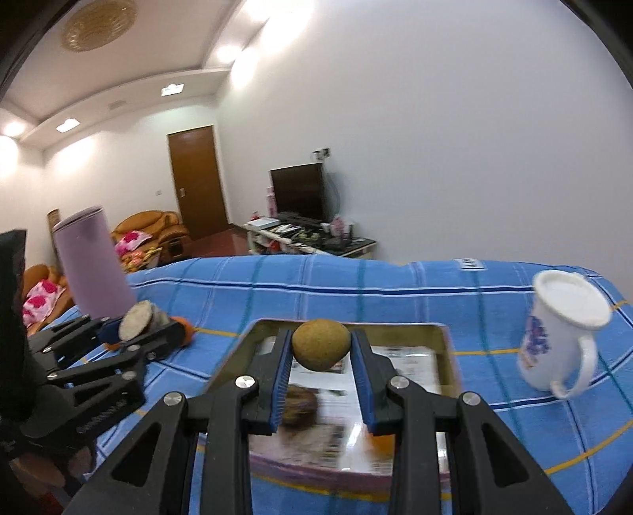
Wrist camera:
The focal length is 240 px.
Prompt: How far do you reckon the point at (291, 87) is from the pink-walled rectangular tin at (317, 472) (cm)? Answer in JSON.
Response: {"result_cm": 241.0}

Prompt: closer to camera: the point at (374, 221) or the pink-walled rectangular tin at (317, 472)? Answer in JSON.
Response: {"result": "pink-walled rectangular tin at (317, 472)"}

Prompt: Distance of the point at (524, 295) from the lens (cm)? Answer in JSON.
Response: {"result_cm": 22.9}

